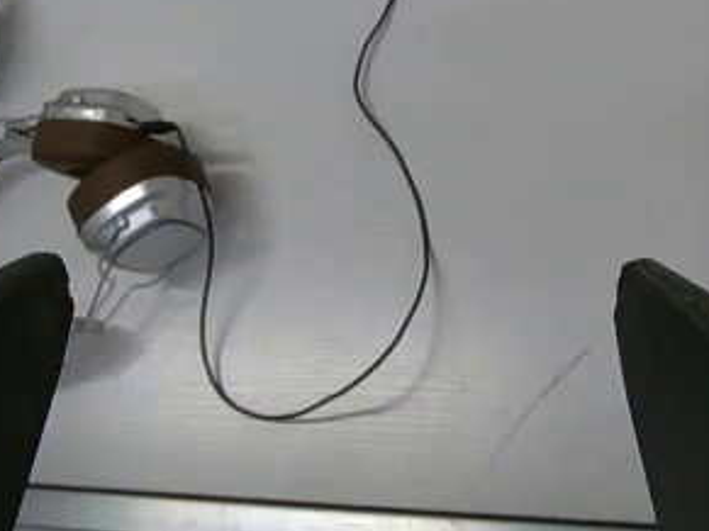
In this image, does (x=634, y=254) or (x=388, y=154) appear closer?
(x=634, y=254)

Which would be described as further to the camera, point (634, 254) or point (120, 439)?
point (120, 439)

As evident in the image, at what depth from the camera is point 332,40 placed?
1.896 feet

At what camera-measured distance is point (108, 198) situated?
517mm

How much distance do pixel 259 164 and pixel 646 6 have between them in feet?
0.794

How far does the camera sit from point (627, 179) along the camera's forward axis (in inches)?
19.72

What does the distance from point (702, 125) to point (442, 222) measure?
0.148 m

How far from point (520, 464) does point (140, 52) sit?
354mm

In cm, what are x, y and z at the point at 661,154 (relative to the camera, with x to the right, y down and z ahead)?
(16.2, -5.9, 49.8)

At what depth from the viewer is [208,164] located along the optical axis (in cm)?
58.5

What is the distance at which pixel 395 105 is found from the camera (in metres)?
0.553

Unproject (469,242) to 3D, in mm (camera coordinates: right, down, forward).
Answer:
(62, -13, 521)

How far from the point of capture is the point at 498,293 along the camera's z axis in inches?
20.05

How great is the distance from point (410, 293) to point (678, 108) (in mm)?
174

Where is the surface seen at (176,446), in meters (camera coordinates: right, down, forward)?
(-0.099, 0.099, 0.549)

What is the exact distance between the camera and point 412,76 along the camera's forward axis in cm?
55.4

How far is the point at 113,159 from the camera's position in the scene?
0.524m

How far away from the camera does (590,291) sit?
494 millimetres

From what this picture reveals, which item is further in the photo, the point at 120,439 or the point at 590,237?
the point at 120,439

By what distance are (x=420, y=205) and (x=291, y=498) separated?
17.0cm

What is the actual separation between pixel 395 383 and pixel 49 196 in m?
0.263

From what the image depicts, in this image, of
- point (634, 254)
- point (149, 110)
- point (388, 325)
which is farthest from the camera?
point (149, 110)

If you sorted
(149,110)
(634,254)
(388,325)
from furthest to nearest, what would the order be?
(149,110), (388,325), (634,254)
